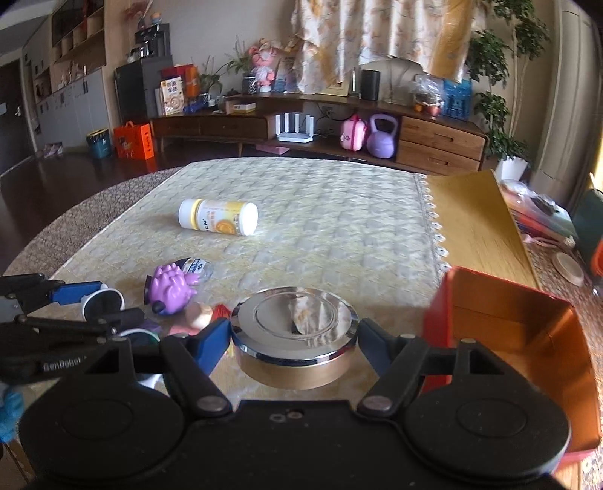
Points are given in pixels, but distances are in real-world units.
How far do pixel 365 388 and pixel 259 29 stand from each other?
7.333ft

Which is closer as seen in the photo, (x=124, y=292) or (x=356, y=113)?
(x=124, y=292)

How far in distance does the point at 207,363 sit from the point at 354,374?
0.164 meters

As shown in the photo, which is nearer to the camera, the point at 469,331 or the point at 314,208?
the point at 469,331

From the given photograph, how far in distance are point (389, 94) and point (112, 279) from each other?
6.221ft

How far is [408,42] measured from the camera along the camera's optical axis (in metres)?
1.185

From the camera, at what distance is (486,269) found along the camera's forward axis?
0.333 m

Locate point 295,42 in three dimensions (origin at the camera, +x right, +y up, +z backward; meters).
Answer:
(-0.009, 1.415, -1.450)

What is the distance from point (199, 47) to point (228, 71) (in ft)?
1.328

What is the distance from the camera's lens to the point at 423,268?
1.092 feet

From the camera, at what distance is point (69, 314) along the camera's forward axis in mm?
258

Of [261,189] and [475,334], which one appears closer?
[475,334]

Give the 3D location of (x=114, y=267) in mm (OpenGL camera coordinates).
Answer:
(-250, -15, -326)

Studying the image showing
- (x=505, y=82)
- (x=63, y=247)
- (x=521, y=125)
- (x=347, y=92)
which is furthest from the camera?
(x=347, y=92)

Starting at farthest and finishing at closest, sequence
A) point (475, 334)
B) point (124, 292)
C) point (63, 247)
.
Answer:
point (63, 247) > point (124, 292) > point (475, 334)

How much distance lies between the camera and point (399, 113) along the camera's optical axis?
53.76 inches

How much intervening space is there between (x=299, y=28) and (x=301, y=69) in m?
0.298

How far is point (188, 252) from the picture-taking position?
354 mm

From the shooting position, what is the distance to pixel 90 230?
409 millimetres

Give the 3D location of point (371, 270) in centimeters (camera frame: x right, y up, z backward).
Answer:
(8.9, -1.6, -33.0)

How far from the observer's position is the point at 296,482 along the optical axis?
0.036m

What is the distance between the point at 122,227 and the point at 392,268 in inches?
16.49

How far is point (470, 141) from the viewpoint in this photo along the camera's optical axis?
4.075ft
